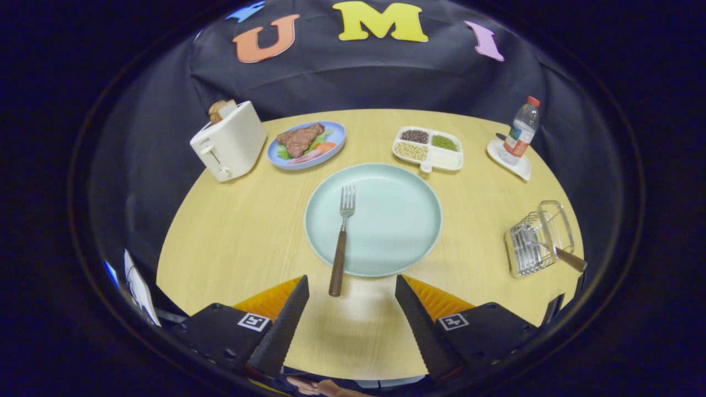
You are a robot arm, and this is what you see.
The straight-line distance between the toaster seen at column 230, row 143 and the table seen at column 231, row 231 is 0.213 m.
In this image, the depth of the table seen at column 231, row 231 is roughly 0.275 m.
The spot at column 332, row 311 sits 0.184 m from the camera.
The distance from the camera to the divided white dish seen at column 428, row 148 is 0.358 m.
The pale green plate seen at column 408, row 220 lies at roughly 0.262 m from the camera.
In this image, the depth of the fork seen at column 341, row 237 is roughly 0.227 m.
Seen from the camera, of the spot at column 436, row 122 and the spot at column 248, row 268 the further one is the spot at column 436, row 122.
